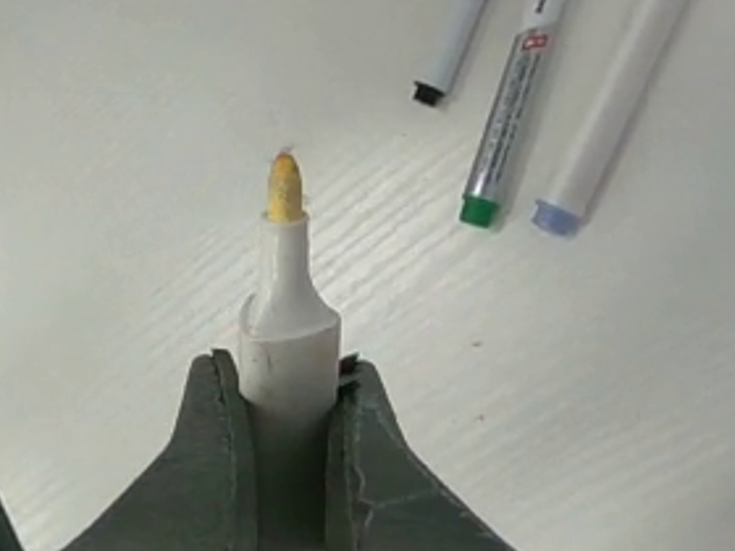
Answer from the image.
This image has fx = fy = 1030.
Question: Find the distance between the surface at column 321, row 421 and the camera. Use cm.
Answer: 11.9 centimeters.

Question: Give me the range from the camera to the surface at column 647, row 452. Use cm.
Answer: 27.4 centimeters.

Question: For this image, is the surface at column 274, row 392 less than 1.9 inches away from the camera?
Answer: Nope.

